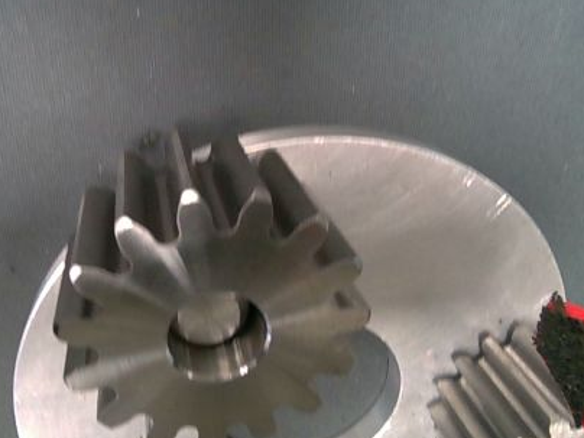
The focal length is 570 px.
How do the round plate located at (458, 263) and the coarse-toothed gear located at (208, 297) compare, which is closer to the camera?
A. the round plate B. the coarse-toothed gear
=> B
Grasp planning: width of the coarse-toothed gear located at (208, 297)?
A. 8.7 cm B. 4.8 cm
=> B
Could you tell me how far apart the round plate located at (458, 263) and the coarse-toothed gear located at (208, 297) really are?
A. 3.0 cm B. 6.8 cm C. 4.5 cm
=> B
